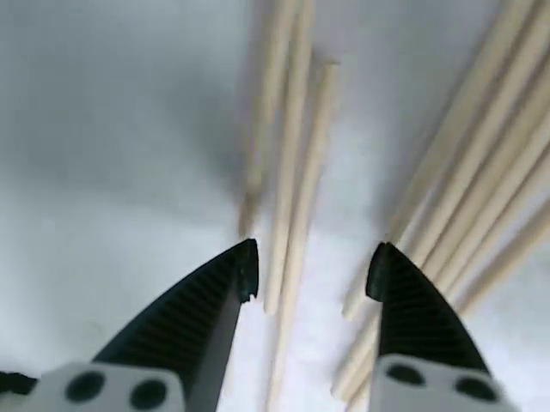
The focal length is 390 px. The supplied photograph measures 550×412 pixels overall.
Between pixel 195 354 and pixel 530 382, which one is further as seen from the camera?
pixel 530 382

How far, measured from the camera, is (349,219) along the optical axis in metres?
0.13

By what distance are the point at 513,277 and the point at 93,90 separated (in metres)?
0.16

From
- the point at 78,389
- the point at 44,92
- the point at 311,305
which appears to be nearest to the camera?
the point at 78,389

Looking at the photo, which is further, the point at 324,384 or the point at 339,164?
the point at 324,384

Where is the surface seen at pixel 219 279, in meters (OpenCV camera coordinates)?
(-0.014, 0.023, 0.112)

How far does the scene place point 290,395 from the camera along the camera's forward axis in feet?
0.59

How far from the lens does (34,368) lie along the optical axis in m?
0.18

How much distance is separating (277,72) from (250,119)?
0.63 inches

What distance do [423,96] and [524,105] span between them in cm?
3.0

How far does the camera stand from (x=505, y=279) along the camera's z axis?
0.14 meters

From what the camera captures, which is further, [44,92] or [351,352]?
[351,352]

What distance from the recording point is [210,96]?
116 mm

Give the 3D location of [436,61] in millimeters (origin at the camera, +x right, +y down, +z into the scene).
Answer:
(47, -39, 111)

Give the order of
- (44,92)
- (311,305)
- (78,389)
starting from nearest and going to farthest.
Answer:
(78,389) < (44,92) < (311,305)

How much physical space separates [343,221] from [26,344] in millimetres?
147

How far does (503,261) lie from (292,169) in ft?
0.28

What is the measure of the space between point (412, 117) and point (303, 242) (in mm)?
55

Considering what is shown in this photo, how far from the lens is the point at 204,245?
141 mm

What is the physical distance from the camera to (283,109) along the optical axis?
0.387ft

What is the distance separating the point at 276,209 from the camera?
5.22 inches

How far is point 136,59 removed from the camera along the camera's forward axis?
112mm

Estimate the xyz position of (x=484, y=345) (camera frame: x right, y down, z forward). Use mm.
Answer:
(88, 60, 161)
